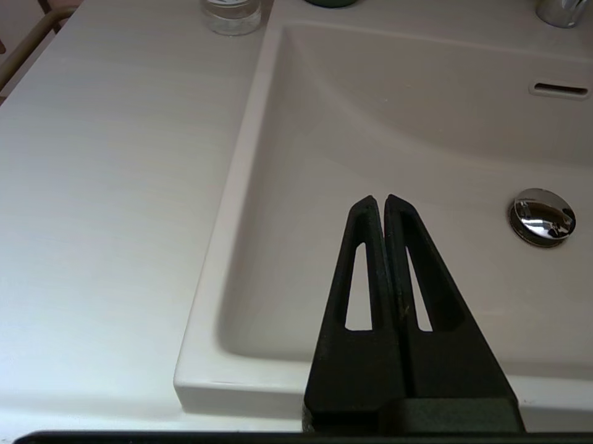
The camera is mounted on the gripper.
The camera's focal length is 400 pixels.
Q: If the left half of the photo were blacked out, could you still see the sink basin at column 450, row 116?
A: Yes
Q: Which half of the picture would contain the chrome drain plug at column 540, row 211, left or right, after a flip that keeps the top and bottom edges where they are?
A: Left
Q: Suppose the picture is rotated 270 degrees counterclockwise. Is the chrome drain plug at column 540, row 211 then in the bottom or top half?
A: Bottom
